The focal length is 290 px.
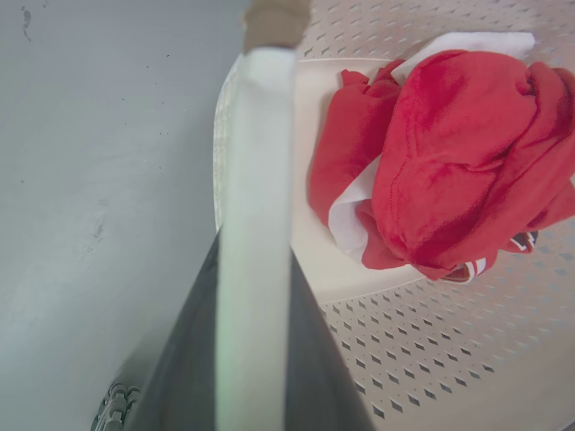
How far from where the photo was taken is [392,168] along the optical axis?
0.638 feet

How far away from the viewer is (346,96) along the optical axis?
0.765 ft

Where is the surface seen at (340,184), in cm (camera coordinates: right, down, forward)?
(4.0, -2.4, 22.7)

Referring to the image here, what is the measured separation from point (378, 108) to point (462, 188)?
3.12 inches

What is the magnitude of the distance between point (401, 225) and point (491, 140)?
7.6 cm

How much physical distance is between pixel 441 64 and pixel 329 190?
10.9 cm

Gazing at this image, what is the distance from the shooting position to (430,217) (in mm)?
204

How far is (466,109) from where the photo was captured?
0.622ft

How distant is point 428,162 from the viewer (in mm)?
197

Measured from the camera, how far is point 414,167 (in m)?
0.197

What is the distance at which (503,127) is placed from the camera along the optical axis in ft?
0.629

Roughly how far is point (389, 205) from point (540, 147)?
0.320 feet

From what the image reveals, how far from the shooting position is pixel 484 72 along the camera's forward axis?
187 mm

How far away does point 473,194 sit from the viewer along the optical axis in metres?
0.203

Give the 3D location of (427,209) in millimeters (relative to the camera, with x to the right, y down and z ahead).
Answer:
(92, -4, 203)

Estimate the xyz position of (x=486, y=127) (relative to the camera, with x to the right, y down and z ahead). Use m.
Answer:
(0.125, -0.055, 0.192)
